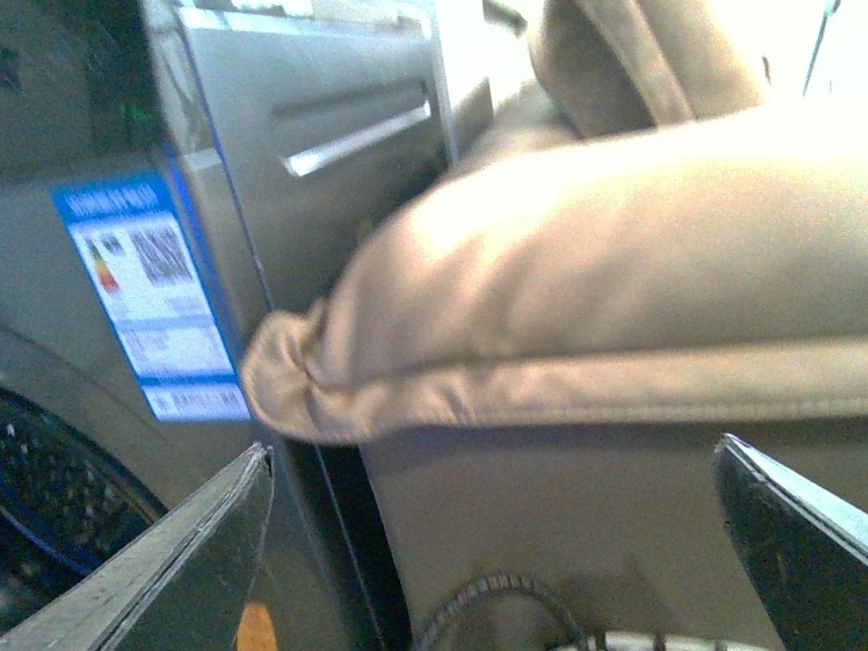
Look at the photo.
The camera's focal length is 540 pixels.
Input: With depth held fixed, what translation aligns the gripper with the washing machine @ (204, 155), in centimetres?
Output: Jog 11.3 centimetres to the left and 1.7 centimetres up.
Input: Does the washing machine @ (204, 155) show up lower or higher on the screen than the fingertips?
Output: The washing machine @ (204, 155) is higher in the image.
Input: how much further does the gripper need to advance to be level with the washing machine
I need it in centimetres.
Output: That'd be 17.5 centimetres.
